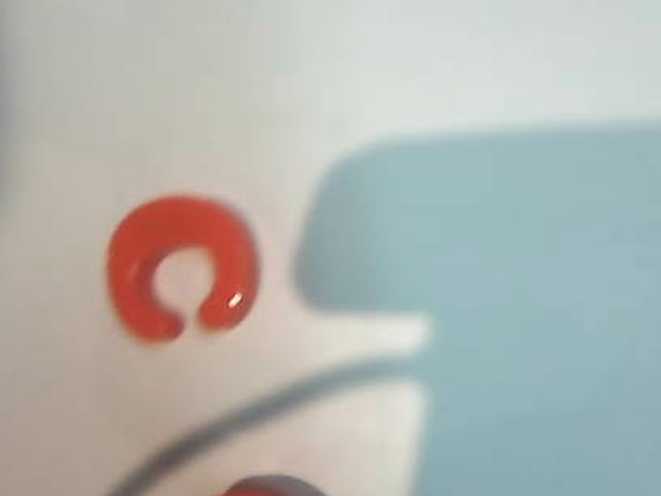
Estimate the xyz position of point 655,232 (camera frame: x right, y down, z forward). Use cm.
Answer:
(4.3, -0.2, 9.9)

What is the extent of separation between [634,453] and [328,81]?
0.068 m

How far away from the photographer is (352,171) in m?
0.111

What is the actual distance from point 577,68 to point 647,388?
4.4 cm

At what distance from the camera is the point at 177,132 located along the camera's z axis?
0.119 m

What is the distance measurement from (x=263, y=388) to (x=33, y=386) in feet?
0.136

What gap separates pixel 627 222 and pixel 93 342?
8.4cm

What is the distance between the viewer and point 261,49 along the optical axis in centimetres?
11.7

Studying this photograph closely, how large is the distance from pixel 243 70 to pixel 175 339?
4.4 centimetres

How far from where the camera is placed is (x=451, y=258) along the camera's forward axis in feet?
0.348

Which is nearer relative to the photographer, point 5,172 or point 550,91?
point 550,91

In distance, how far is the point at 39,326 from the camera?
12.3 centimetres

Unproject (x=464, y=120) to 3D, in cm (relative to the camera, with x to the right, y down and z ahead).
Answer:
(1.9, -1.8, 10.7)

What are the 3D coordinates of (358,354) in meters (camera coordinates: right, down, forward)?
(0.004, 0.016, 0.108)

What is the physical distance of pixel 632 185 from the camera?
0.330 ft

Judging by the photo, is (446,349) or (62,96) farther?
(62,96)

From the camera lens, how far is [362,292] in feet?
0.357

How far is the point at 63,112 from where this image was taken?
12.5 centimetres

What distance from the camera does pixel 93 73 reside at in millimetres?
124
